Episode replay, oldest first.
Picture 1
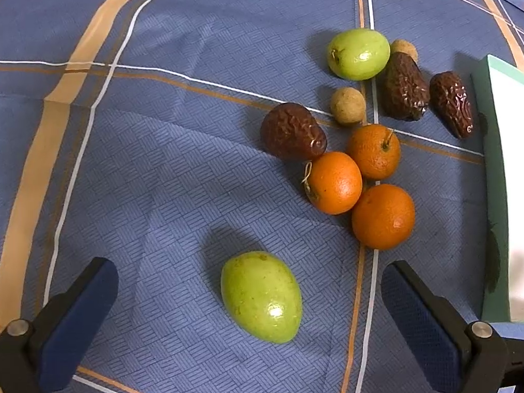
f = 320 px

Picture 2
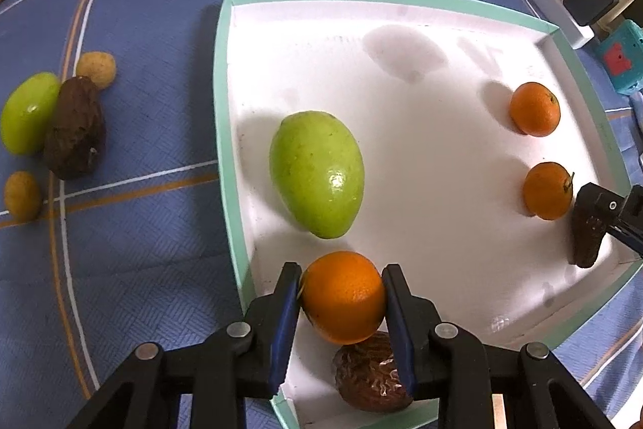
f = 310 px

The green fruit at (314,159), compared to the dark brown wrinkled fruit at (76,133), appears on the right side in the image.
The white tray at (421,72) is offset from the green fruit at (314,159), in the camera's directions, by 6 cm right, 6 cm up and 7 cm forward.
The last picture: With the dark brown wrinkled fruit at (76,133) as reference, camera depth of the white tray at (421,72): farther.
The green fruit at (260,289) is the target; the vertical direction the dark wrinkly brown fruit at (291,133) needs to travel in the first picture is down.
